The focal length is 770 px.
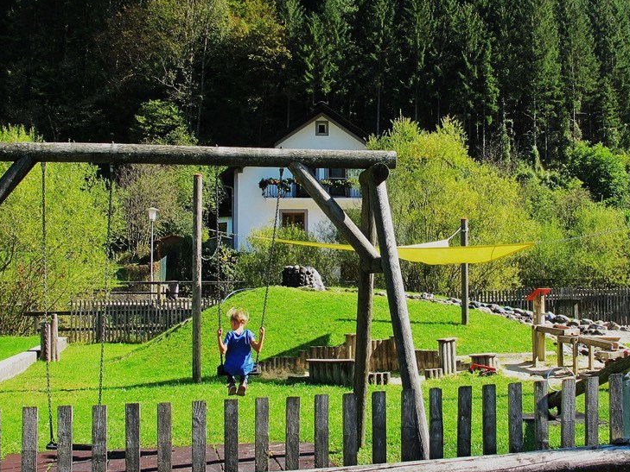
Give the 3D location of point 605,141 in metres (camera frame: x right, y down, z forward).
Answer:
(24.15, -7.84, 62.50)

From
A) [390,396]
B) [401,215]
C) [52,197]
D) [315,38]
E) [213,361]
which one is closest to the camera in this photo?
[390,396]

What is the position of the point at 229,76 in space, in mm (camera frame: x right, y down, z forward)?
(-6390, -12050, 58428)

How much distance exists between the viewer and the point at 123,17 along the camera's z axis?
58014 millimetres

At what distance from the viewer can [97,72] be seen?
58003 millimetres

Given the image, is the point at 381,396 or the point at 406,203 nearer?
the point at 381,396

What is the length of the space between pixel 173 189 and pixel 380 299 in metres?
25.1

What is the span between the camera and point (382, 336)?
15929mm

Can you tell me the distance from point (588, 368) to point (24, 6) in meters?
60.1

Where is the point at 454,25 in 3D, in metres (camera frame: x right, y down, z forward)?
(11.05, -16.73, 60.31)

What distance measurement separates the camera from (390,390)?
1066cm

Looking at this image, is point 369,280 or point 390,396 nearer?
point 369,280

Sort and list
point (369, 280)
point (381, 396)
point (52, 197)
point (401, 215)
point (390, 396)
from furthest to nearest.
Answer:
point (401, 215)
point (52, 197)
point (390, 396)
point (369, 280)
point (381, 396)

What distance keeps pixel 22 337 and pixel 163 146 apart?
638 inches

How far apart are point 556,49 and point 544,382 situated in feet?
208

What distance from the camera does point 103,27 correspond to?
60758mm

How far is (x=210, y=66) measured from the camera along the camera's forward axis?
58.0 m

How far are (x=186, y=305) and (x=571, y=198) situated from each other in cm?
2593

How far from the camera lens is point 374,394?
3.07 meters

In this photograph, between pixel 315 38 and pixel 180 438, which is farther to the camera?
pixel 315 38

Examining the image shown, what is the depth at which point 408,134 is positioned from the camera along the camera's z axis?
3393 cm

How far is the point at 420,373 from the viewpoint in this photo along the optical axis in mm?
12417

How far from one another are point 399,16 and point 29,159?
5890 cm
